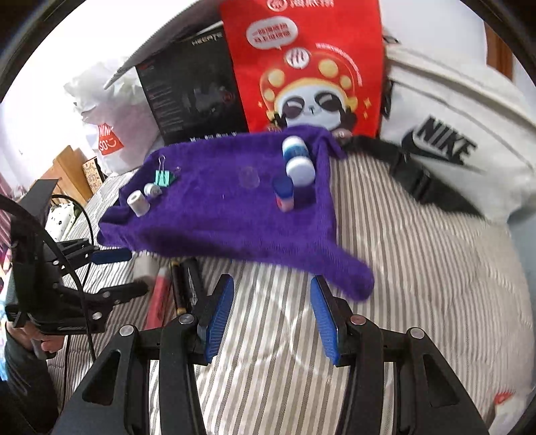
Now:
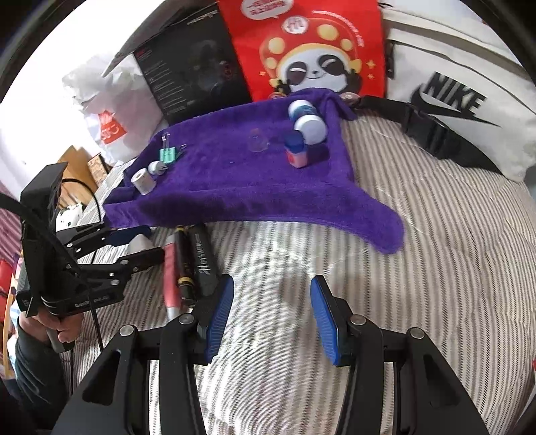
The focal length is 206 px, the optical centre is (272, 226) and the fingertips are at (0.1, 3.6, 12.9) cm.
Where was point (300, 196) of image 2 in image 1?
[283, 246]
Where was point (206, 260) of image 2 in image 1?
[196, 293]
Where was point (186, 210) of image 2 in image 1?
[179, 243]
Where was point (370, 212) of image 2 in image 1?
[344, 266]
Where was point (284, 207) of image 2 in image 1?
[269, 253]
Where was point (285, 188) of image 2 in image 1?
[270, 239]
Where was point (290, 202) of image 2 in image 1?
[274, 250]
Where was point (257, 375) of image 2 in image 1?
[239, 395]
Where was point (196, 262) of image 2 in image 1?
[188, 294]
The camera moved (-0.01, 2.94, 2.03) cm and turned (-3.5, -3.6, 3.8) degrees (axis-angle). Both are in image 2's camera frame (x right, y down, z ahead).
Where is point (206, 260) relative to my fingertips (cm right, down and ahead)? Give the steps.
Match in image 1: (196, 293)
Lens distortion: too large to triangulate
Estimated depth: about 16.8 cm
Right of the camera: about -5.6 cm
Down from the camera: about 2.9 cm
From the fingertips = (right, down, depth) - fingertips = (-5.6, 2.9, 16.8) - (0.1, 3.6, 12.9) = (-5.7, -0.7, 3.9) cm
Would closing now pinch that exact spot? no
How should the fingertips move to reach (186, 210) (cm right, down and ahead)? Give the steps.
Match in image 1: (179, 243)
Lens distortion: too large to triangulate
Estimated depth: about 19.4 cm
Right of the camera: about -8.7 cm
Down from the camera: about -1.7 cm
From the fingertips = (right, down, depth) - fingertips = (-8.7, -1.7, 19.4) - (0.1, 3.6, 12.9) = (-8.8, -5.3, 6.5) cm
Would closing now pinch that exact spot? no
